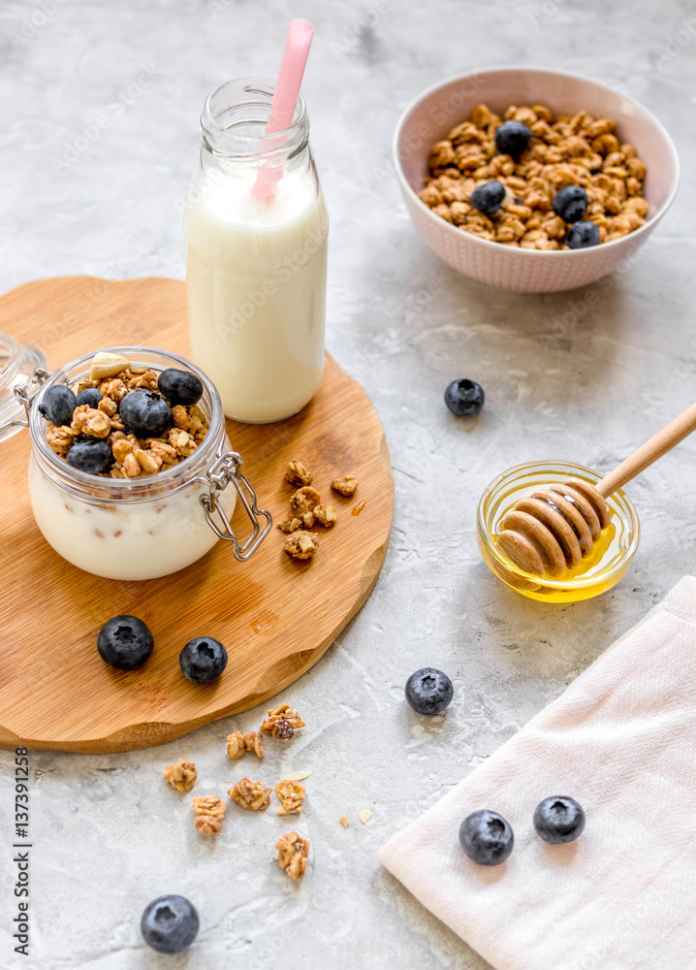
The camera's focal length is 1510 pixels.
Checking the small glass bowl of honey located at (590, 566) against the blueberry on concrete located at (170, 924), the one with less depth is the blueberry on concrete.
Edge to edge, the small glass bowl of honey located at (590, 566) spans 6 centimeters.
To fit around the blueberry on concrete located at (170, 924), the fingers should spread 2 centimeters.
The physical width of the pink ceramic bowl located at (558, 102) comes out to 12 centimeters.
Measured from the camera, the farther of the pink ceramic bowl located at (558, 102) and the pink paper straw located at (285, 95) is the pink ceramic bowl.
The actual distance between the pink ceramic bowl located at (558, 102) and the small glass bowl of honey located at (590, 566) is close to 24 centimeters.
